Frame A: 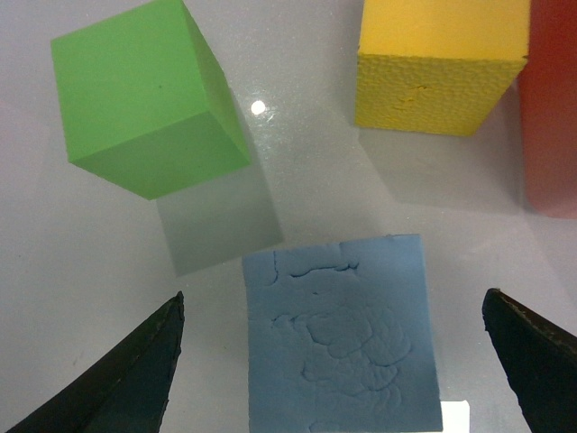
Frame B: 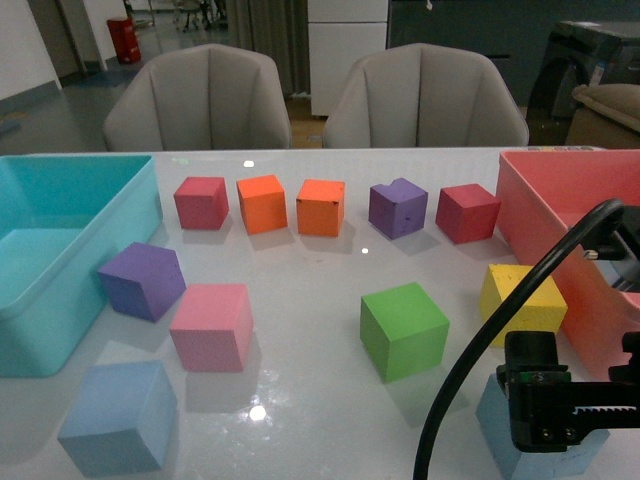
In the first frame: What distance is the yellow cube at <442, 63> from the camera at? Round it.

about 13 cm

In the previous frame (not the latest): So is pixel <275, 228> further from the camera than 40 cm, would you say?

no

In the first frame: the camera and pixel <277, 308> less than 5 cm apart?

no

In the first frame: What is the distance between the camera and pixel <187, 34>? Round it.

about 15 cm

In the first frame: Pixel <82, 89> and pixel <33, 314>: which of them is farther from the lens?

pixel <33, 314>

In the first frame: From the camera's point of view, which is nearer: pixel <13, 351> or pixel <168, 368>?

pixel <168, 368>

